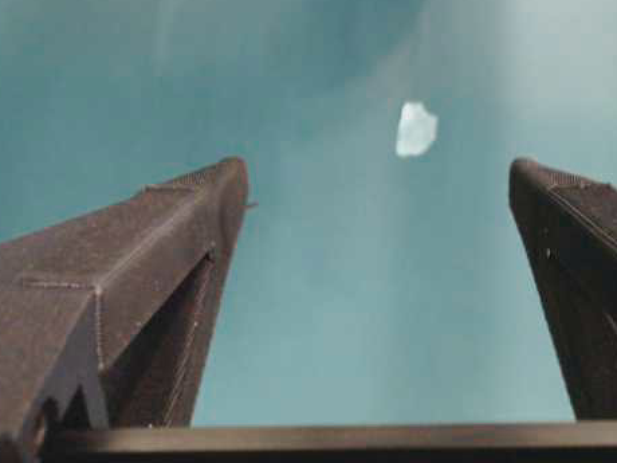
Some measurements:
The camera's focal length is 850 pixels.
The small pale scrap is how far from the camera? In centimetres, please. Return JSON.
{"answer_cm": 27.5}

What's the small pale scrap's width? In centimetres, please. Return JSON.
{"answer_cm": 1.3}

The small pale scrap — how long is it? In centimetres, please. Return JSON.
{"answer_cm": 1.8}

